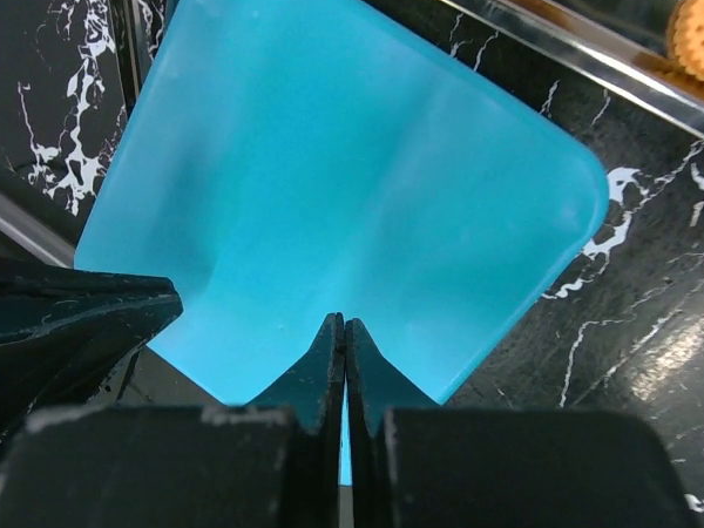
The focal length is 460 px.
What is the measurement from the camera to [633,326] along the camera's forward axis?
223mm

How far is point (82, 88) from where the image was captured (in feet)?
0.951

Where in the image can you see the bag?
(358, 182)

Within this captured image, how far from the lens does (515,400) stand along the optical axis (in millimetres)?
254

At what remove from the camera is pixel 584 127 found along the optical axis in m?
0.207

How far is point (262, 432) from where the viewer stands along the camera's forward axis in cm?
3.4

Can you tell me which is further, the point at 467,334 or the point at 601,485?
the point at 467,334

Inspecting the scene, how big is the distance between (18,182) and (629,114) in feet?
1.293

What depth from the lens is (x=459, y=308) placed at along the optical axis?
0.178 metres

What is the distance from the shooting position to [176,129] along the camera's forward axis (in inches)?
7.76

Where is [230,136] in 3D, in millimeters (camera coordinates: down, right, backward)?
(-53, -50, -191)

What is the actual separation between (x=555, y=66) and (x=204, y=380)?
0.217 metres

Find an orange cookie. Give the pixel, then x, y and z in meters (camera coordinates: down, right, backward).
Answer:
(698,31), at (-0.089, 0.132, -0.175)

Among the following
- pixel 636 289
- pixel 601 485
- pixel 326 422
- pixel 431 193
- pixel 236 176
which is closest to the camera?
pixel 601 485

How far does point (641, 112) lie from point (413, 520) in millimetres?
224

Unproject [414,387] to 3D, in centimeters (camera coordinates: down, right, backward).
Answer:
(2.4, 1.2, -8.9)

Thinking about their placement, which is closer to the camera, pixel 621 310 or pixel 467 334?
pixel 467 334

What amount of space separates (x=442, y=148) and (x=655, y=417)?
0.183 m

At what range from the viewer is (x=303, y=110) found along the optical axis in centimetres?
17.9
